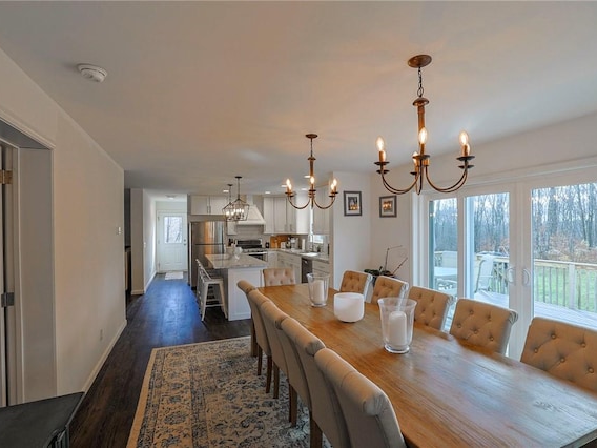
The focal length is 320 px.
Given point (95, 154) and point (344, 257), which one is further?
point (344, 257)

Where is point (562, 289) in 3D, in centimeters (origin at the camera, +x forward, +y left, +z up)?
(287, -246, -61)

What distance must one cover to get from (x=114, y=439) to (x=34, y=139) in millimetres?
2010

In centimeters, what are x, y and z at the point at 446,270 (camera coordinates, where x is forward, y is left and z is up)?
(417, -198, -62)

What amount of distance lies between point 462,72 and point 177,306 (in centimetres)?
571

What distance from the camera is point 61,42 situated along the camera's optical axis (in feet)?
4.95

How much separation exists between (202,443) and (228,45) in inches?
94.5

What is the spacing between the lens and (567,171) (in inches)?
108

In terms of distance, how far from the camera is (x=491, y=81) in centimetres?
189

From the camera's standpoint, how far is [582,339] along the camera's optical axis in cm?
150

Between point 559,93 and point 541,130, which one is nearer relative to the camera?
point 559,93

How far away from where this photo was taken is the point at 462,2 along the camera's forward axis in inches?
48.2

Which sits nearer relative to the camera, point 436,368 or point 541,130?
point 436,368

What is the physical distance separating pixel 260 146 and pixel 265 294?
1.58 meters

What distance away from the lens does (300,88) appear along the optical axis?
2.01m

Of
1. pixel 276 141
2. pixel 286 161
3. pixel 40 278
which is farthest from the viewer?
pixel 286 161

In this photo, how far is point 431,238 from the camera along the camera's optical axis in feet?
14.6

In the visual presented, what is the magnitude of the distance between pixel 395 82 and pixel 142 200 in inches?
266

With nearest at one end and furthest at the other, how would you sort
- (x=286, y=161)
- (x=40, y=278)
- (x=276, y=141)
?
1. (x=40, y=278)
2. (x=276, y=141)
3. (x=286, y=161)

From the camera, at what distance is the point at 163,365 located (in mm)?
3344

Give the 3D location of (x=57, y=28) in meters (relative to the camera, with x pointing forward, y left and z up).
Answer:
(1.40, 1.04, 0.84)

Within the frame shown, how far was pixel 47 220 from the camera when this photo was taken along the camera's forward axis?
213 centimetres

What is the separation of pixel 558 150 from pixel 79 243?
4.24 meters
